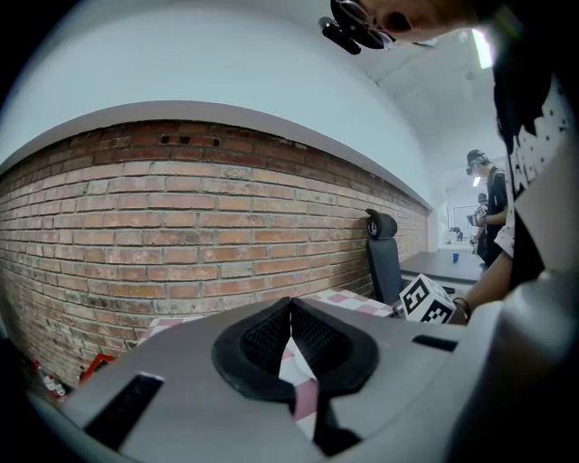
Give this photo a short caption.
Gripper view facing a brick wall
Is the spot at (208,114) nearer to the point the photo was taken from than the spot at (413,224)? (yes/no)
yes
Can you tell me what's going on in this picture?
A wide-angle view past a black gripper shows a brick wall, a table with a checked cloth, a dark chair, and a person leaning in at the right with another person standing farther back.
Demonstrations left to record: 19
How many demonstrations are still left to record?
There are 19 demonstrations left to record.
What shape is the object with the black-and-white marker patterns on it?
A cube
From the camera, how far is the black chair at pixel (384,259)? A rough figure will do. Reply in plain English.
Around 598 mm.
